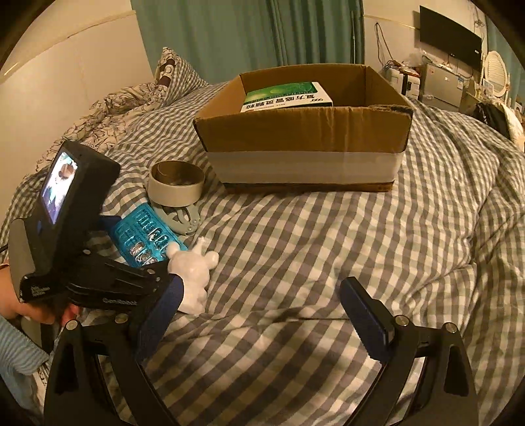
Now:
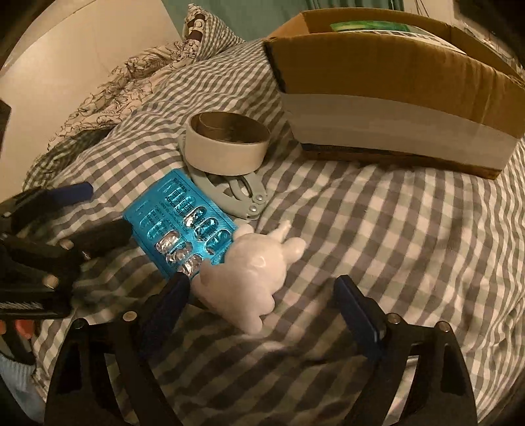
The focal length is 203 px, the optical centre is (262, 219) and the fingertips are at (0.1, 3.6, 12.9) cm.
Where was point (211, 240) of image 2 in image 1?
[164, 249]
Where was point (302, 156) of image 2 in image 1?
[226, 191]
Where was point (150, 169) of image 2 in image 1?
[127, 203]
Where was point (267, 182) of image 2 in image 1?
[201, 211]
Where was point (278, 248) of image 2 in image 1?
[200, 258]
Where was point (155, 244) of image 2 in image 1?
[129, 250]
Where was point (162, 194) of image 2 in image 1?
[135, 219]
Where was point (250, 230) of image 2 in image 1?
[179, 249]
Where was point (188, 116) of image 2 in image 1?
[152, 161]
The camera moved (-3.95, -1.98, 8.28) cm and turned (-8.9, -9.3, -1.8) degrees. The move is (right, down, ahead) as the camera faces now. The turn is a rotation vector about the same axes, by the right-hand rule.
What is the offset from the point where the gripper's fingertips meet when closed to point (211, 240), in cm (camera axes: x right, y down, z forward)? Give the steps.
Same point in image 1: (164, 249)
Lens distortion: too large to triangulate
Depth by eye: about 14.4 cm
Right of the camera = (x - centre x) * depth / focal length = (211 - 262) * 14.4 / 203 = -3.6 cm
Down from the camera = (y - centre y) * depth / focal length = (240 - 219) * 14.4 / 203 = 1.5 cm
Offset = (right, down, depth) - fingertips = (-3.6, 1.5, 14.4) - (0.1, 3.6, 12.9) = (-3.7, -2.1, 1.5) cm
Would closing now pinch that exact spot? no
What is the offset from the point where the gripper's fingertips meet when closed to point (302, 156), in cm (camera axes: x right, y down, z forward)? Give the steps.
Same point in image 1: (226, 191)
Lens distortion: too large to triangulate
Depth by eye: about 17.3 cm
Right of the camera: about 3.6 cm
Down from the camera: about -5.7 cm
Offset = (right, down, depth) - fingertips = (3.6, -5.7, 17.3) - (0.1, 3.6, 12.9) = (3.5, -9.3, 4.4) cm
Would closing now pinch that exact spot? no
